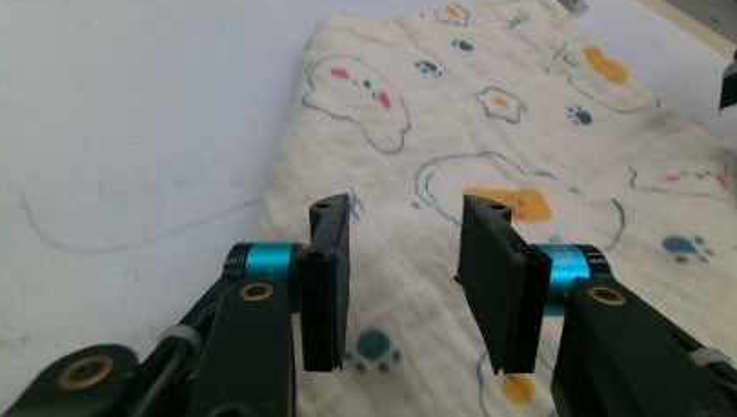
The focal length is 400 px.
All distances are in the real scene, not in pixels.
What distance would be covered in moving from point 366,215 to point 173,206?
7.4cm

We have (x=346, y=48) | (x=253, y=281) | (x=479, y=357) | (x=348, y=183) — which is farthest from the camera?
(x=346, y=48)

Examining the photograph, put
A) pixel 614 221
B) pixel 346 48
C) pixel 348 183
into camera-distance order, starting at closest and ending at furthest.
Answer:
pixel 348 183 → pixel 614 221 → pixel 346 48

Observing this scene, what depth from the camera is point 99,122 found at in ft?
0.541

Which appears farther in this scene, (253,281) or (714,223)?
(714,223)

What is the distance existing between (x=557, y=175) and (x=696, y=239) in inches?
2.76

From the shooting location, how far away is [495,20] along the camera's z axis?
0.940 ft

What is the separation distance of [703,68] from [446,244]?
303 millimetres

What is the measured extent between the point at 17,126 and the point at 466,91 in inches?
8.31

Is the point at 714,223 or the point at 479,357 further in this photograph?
the point at 714,223

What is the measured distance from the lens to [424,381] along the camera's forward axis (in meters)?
0.130

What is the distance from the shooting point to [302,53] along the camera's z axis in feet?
0.718

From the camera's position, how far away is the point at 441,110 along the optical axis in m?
0.210

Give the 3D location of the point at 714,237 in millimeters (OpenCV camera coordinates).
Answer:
(169, 14, 192)

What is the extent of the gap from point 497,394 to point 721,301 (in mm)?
120

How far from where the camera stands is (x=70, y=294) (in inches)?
4.88

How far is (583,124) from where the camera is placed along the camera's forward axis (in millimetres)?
233

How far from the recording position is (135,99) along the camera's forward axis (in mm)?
176

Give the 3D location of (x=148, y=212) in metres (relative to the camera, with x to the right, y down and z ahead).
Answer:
(-0.082, 0.001, 0.146)

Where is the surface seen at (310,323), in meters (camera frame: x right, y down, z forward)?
(-0.011, 0.022, 0.076)

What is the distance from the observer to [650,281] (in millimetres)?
173

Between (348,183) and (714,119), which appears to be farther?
(714,119)

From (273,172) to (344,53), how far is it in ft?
0.290
